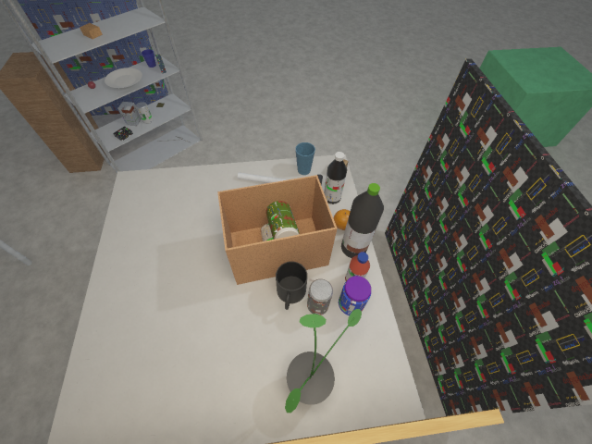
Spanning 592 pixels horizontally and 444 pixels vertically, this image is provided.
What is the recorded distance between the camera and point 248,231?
3.599ft

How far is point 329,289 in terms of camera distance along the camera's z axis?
0.856 meters

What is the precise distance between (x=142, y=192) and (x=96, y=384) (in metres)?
0.648

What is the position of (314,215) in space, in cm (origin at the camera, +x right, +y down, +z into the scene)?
(6.2, -2.4, 108.8)

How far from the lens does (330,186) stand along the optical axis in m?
1.100

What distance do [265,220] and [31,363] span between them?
1387mm

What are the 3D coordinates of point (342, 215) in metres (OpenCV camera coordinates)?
(0.157, -0.020, 1.064)

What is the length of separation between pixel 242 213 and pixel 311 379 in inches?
20.75

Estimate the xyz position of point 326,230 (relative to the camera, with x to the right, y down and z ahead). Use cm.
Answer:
(8.1, 2.4, 84.7)

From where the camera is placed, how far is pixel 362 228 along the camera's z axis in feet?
2.956

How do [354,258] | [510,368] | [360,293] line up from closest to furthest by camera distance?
[360,293]
[354,258]
[510,368]

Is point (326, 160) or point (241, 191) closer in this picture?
point (241, 191)

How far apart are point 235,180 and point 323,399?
32.15 inches

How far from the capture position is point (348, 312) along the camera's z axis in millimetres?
915

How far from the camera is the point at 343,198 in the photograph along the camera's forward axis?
3.911 feet

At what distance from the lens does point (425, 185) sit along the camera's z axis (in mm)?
1395

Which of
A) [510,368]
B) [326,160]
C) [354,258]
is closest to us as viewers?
[354,258]

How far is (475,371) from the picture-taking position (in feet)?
3.788

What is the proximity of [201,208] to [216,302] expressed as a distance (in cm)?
36.7

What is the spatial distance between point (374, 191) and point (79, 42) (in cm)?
168.4

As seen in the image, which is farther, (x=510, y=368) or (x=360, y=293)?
(x=510, y=368)

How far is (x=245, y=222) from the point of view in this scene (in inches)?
41.88

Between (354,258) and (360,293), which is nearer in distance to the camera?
(360,293)
